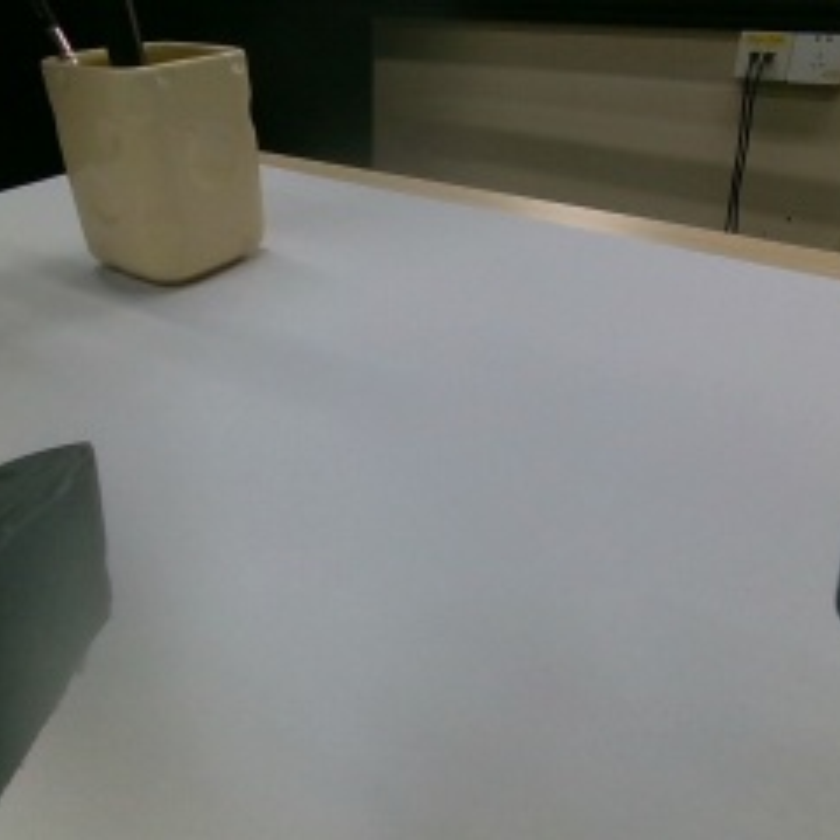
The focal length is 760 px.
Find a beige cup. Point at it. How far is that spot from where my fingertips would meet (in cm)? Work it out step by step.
Where the fingertips would meet: at (461, 463), depth ≈ 11.2 cm
Beige cup: at (159, 141), depth ≈ 36.2 cm
Ahead = object depth - fingertip depth = 36.2 - 11.2 = 25.0 cm
Right of the fingertips ≈ -12.4 cm
Down from the fingertips ≈ -13.9 cm
Straight-line distance = √(ahead² + right² + down²) = √(25.0² + (-12.4)² + (-13.9)²) = 31.2 cm
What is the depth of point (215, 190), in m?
0.40
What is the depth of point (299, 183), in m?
0.56
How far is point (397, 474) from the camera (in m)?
0.26
